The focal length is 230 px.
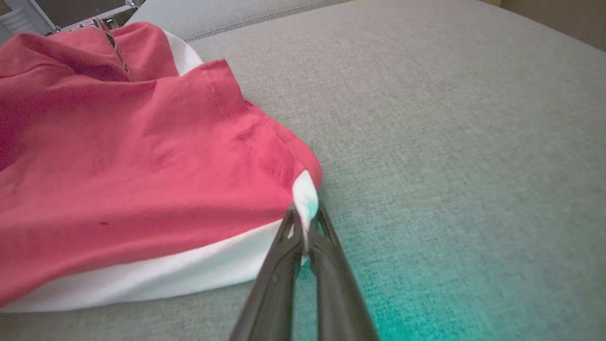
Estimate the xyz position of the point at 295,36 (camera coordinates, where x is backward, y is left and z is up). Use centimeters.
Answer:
(-23.7, 0.9, 15.8)

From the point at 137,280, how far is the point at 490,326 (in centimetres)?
14.1

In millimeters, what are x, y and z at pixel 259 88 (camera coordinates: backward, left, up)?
(-179, 34, 78)

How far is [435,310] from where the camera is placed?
3.40 inches

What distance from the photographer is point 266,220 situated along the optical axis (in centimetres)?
10.6

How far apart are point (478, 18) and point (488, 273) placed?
0.876ft

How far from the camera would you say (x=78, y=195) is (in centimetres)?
11.5

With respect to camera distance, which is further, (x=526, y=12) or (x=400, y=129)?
(x=526, y=12)

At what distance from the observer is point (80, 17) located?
1.781 m

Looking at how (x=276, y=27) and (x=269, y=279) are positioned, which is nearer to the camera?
(x=269, y=279)

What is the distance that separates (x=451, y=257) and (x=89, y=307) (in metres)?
0.160

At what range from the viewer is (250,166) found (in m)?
0.121

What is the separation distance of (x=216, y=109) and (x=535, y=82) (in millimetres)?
211

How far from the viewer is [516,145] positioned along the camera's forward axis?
121 mm

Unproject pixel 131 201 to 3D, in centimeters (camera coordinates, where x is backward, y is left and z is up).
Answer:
(-11.0, 8.2, -0.6)

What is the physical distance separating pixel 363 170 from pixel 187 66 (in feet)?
0.569

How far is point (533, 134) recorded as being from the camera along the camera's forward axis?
12.4cm

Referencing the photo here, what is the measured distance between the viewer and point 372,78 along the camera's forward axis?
169 millimetres

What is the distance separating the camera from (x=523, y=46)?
0.181m

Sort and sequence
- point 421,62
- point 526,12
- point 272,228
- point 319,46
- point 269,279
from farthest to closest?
point 526,12 > point 319,46 > point 421,62 > point 272,228 > point 269,279

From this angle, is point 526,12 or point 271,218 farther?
point 526,12

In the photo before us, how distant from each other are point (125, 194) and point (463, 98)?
0.662 ft

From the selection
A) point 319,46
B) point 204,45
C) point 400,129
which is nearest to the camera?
point 400,129
